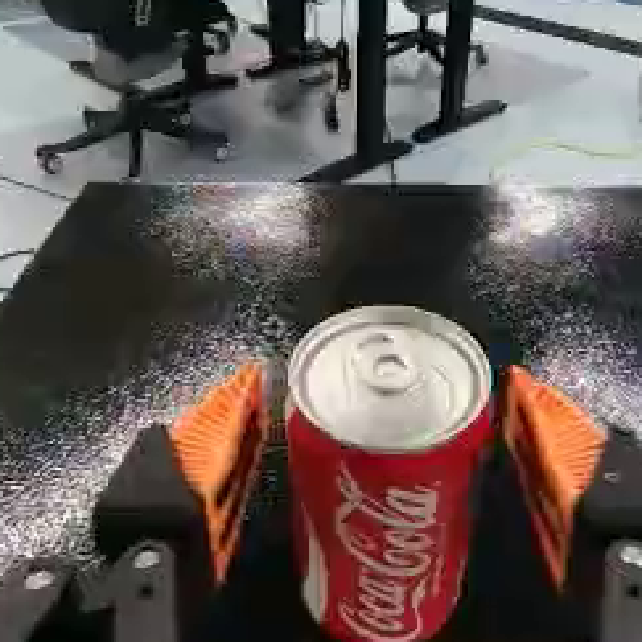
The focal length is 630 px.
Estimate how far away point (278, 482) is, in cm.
26.3
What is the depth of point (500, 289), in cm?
37.3
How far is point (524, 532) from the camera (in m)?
0.247
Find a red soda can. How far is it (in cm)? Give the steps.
Position in the image: (394, 537)
Endpoints: (289, 480), (479, 480)
Apparent span = 479 − 289 = 190 px
Real span ≈ 5.1 cm
Distance from the camera = focal length × real span ÷ apparent span = 630 × 5.1 ÷ 190 = 16.9 cm
